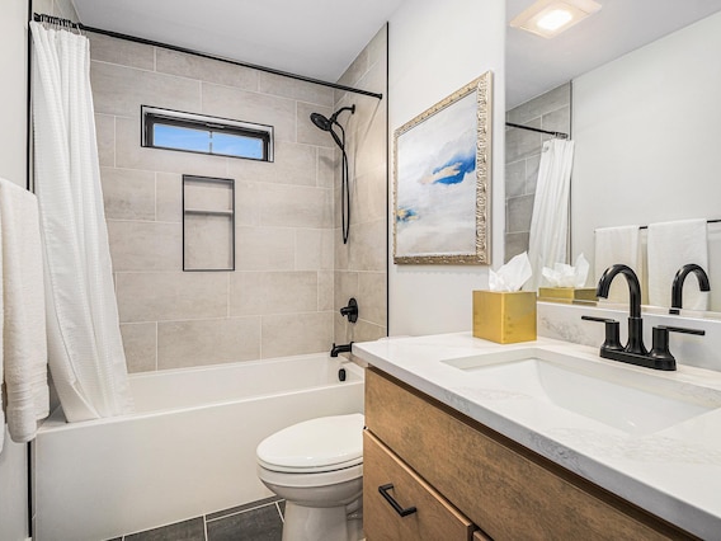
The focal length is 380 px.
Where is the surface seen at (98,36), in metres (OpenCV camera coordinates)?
(-1.52, -1.36, 2.30)

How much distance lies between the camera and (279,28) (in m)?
2.26

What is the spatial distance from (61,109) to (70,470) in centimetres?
147

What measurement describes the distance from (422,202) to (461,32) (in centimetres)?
72

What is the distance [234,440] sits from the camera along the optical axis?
1832mm

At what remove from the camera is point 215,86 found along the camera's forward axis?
256 centimetres

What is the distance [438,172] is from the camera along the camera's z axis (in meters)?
1.69

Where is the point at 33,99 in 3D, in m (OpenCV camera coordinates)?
(-1.32, -0.69, 1.62)

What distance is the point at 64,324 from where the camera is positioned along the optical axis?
1.60 metres

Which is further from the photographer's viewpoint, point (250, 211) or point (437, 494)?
point (250, 211)

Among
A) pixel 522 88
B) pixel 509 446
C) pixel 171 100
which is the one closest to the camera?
pixel 509 446

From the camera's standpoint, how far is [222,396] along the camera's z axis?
2531mm

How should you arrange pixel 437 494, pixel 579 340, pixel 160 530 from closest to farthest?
pixel 437 494, pixel 579 340, pixel 160 530

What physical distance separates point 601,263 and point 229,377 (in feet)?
7.45

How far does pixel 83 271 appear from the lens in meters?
1.66

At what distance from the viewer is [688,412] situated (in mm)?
681

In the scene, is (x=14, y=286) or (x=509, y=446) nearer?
(x=509, y=446)

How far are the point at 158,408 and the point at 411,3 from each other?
2.68 metres

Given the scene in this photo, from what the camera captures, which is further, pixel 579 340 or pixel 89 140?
pixel 89 140

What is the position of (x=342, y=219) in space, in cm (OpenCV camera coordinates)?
(-12, -36, 272)

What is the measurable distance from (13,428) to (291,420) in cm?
110

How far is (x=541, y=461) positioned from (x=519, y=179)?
1020 mm

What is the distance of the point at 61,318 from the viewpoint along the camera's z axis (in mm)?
1596
